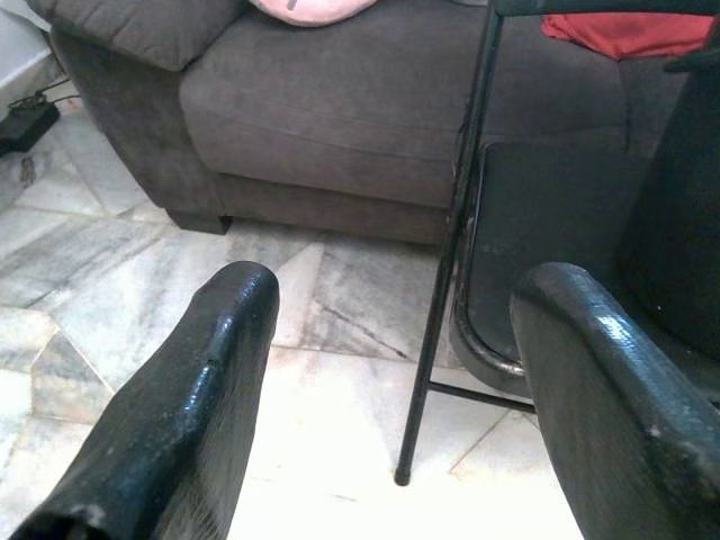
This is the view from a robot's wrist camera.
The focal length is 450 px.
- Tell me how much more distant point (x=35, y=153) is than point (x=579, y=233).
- Approximately 29.0 inches.
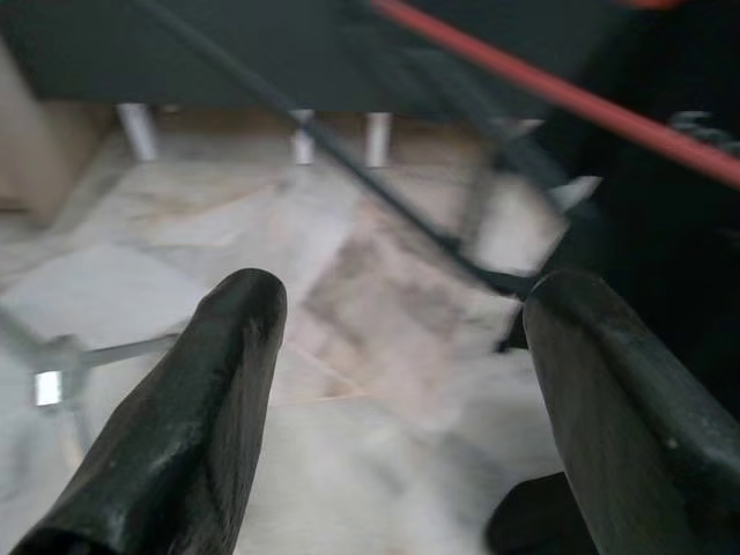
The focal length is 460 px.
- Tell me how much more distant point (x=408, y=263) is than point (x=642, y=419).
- Approximately 37.3 inches.
